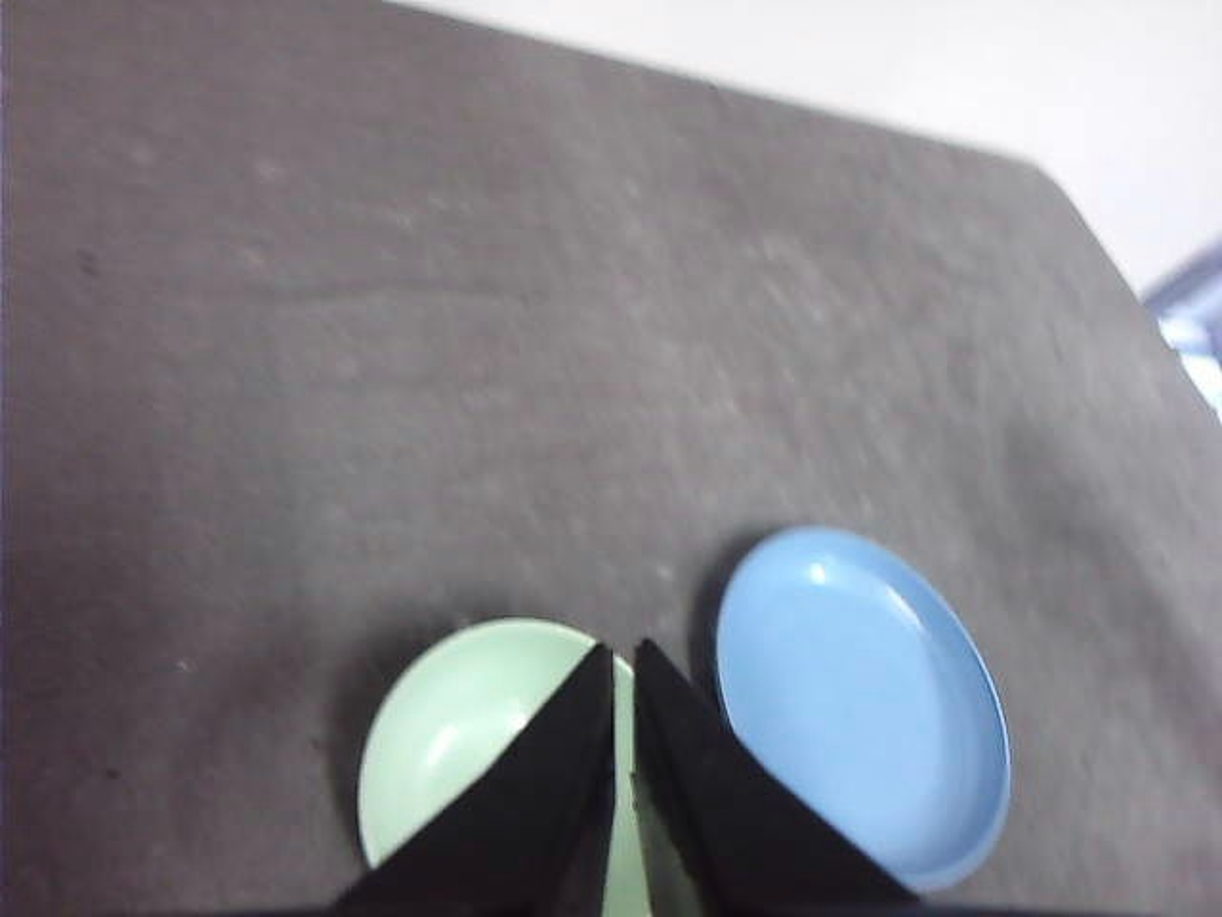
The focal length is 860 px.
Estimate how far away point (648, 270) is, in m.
0.629
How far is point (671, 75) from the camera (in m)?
0.792
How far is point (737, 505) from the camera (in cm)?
54.9
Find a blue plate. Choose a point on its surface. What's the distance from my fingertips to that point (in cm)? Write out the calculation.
Where the fingertips would meet: pixel (632, 668), depth ≈ 12.3 cm
Blue plate: pixel (860, 692), depth ≈ 50.9 cm
Forward = object depth - fingertip depth = 50.9 - 12.3 = 38.6 cm
Right of the fingertips ≈ 13.7 cm
Down from the fingertips ≈ 10.7 cm
Straight-line distance = sqrt(forward^2 + right^2 + down^2) = sqrt(38.6^2 + 13.7^2 + 10.7^2) = 42.3 cm
